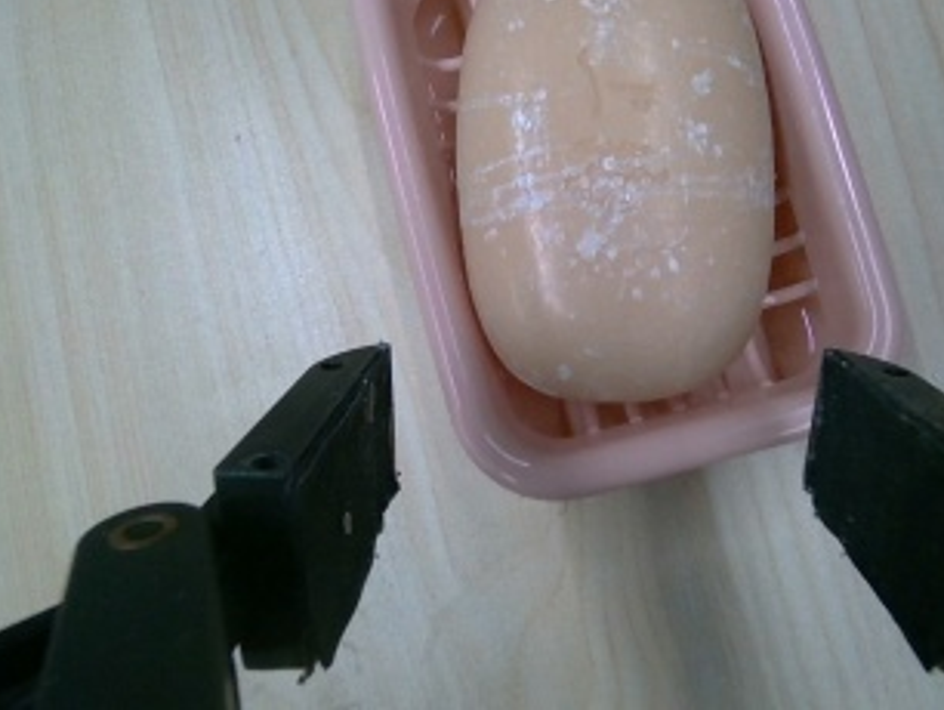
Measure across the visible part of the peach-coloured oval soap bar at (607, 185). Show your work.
Actual size ≈ 5.6 cm
Endpoints: (458, 185), (772, 185)
Size in the image = 772 - 458 = 314 px
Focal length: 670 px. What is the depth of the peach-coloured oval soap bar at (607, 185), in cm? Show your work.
Depth = focal length * actual size / size in the image = 670 * 5.6 / 314 = 11.9 cm
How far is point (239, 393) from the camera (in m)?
0.162
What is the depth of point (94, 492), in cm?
16.3
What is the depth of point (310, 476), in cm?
6.9
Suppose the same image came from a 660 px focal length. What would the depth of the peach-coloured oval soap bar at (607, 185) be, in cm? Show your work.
Depth = focal length * actual size / size in the image = 660 * 5.6 / 314 = 11.8 cm
